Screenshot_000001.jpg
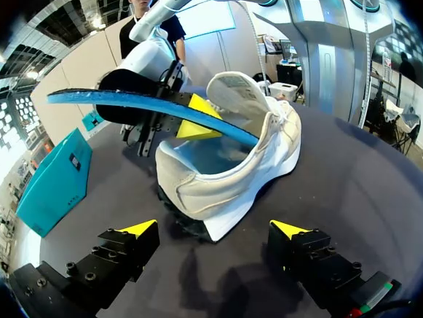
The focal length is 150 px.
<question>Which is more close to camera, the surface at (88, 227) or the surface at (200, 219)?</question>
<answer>the surface at (200, 219)</answer>
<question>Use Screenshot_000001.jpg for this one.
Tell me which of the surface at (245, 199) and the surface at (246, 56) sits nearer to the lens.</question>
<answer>the surface at (245, 199)</answer>
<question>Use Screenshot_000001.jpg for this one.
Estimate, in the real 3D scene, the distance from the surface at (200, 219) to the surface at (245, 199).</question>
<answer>6.1 cm</answer>
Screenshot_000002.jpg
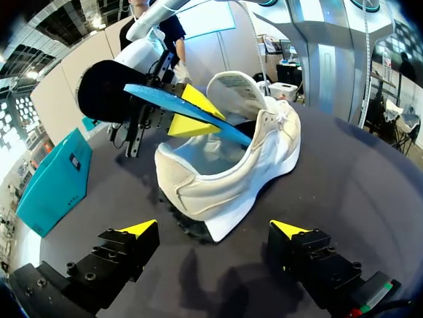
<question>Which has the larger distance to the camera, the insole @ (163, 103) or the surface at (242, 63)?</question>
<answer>the surface at (242, 63)</answer>
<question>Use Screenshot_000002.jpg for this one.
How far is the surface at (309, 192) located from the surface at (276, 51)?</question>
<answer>308.4 cm</answer>
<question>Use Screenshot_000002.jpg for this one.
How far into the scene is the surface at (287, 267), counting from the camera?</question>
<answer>6.4 cm</answer>
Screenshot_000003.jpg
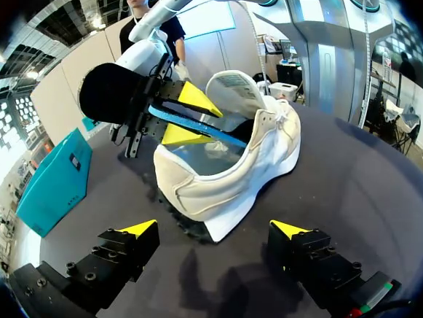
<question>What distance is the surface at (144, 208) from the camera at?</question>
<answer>24.2 cm</answer>
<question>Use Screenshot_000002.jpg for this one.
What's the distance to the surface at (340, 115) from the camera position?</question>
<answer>50.2 cm</answer>
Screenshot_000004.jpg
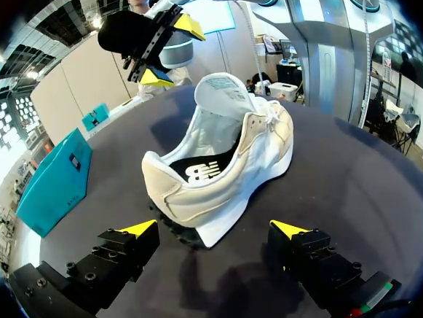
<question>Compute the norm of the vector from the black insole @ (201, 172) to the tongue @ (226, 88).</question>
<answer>10.1 cm</answer>
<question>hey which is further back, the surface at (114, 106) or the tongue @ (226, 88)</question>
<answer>the surface at (114, 106)</answer>
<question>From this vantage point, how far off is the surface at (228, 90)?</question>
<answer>16.2 cm</answer>
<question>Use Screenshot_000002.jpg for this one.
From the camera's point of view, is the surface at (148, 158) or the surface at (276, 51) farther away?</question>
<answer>the surface at (276, 51)</answer>
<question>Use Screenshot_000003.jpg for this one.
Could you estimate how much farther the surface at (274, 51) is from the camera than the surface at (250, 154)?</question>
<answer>205.7 cm</answer>
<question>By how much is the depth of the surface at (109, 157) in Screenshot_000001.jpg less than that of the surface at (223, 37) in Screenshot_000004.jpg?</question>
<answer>146.1 cm</answer>
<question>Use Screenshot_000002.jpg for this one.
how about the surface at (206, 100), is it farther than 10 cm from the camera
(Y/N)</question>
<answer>Y</answer>
